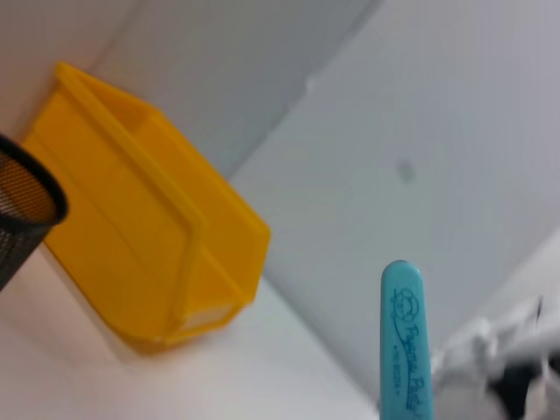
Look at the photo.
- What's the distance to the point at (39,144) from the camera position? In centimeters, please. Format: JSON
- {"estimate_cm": 44.0}
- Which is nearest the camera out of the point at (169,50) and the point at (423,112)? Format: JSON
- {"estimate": "point at (169,50)"}
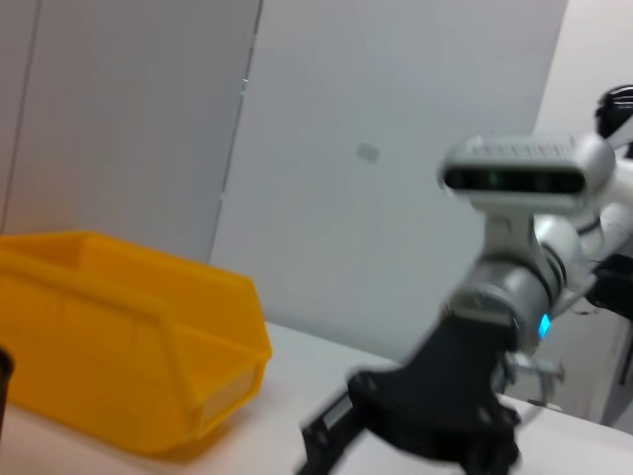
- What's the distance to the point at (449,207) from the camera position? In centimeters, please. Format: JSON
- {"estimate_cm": 79.7}
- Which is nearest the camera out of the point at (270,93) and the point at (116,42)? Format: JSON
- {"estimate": "point at (116,42)"}
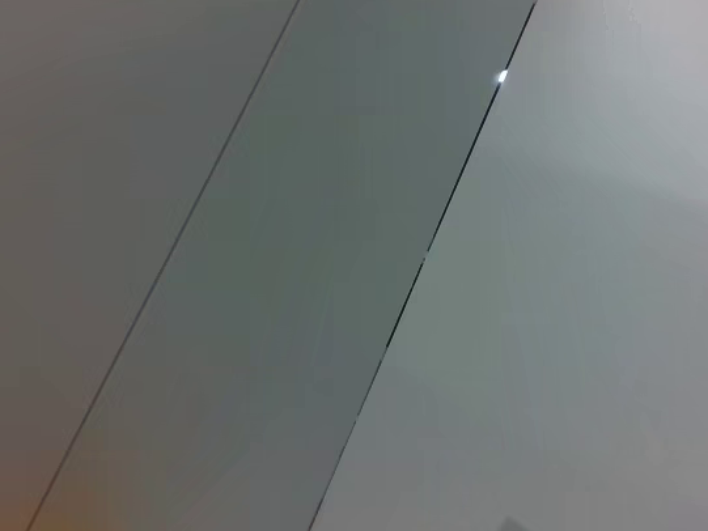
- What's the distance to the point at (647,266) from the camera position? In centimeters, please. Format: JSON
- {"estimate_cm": 82.9}
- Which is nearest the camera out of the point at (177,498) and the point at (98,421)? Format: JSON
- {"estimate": "point at (98,421)"}
